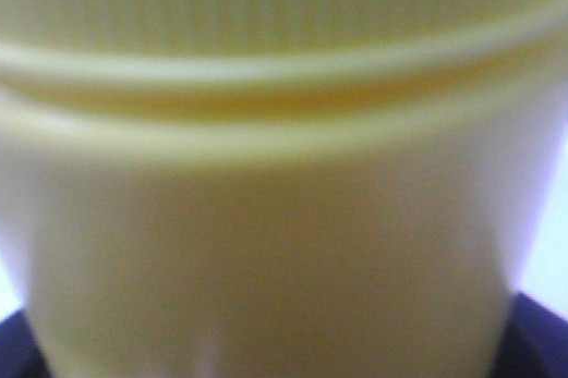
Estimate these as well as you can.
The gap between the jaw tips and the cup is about 4.8 centimetres.
